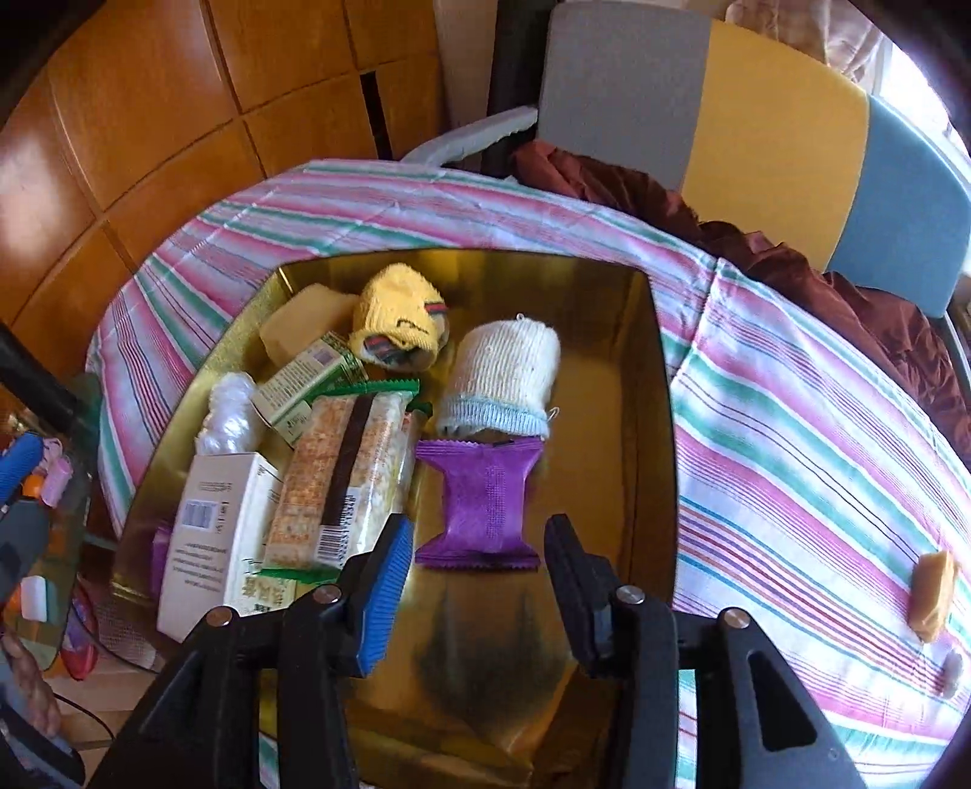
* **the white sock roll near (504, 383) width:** 2.1 in
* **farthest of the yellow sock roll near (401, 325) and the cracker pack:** The yellow sock roll
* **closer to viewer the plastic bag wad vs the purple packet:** The purple packet
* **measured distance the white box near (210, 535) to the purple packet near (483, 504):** 5.0 in
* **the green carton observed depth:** 8.1 in
